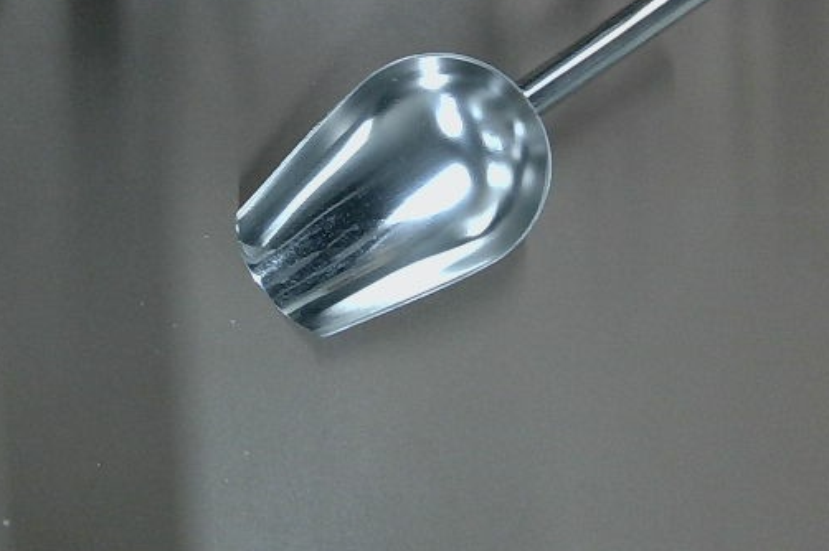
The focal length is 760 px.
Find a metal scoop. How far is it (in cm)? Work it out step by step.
Location: (420, 180)
Edge pixels: (420, 56), (548, 190)
Apparent size = √((548 − 420)² + (190 − 56)²) = 185 px
Actual size ≈ 8.1 cm
Distance = focal length × actual size / apparent size = 760 × 8.1 / 185 = 33.3 cm
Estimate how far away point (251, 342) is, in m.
0.371
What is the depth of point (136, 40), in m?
0.365
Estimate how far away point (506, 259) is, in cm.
37.6
